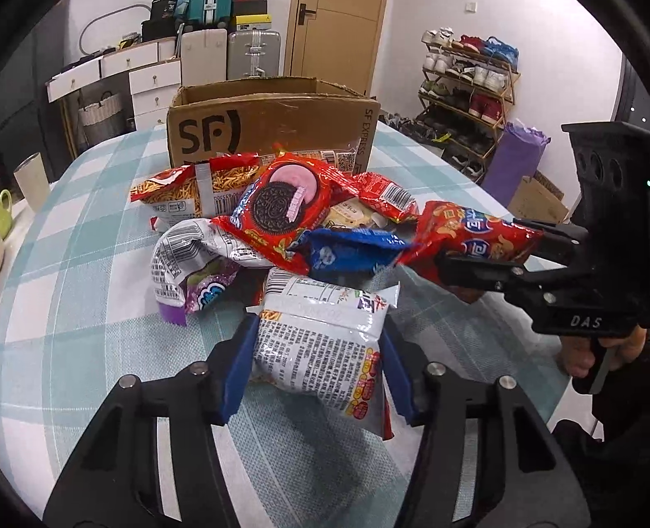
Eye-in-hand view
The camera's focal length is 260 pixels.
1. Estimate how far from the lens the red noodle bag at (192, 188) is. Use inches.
5.4
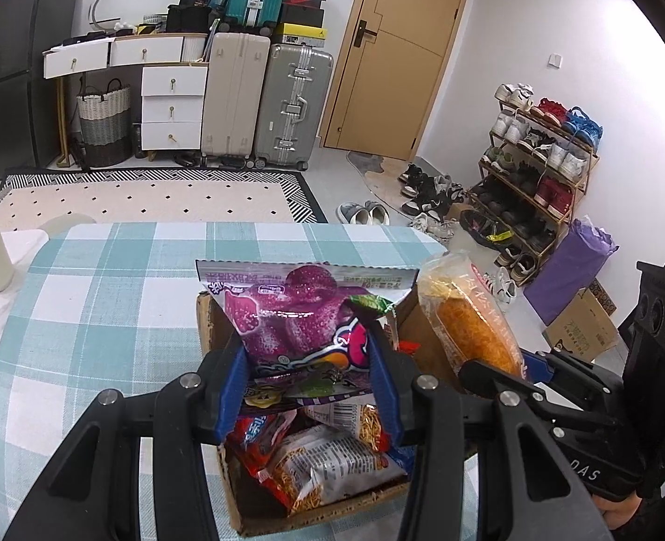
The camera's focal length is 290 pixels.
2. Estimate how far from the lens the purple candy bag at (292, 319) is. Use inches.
3.9
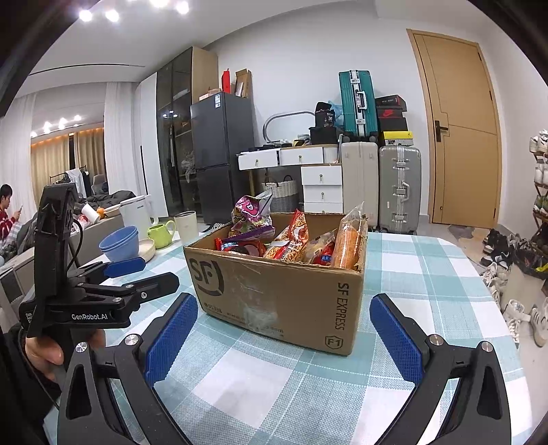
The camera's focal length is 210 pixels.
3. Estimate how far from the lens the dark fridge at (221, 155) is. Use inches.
75.9
